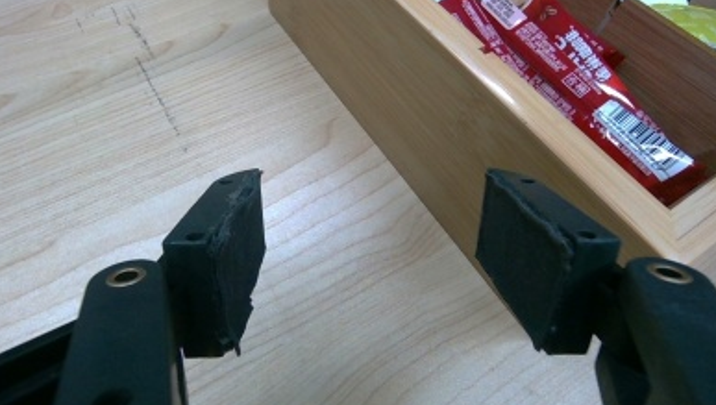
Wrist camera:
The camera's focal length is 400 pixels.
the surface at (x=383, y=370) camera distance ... 5.8 in
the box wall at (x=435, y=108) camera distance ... 5.7 in
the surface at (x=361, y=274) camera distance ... 6.5 in
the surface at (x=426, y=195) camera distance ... 7.0 in
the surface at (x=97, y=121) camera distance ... 7.6 in
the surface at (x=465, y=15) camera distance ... 5.9 in
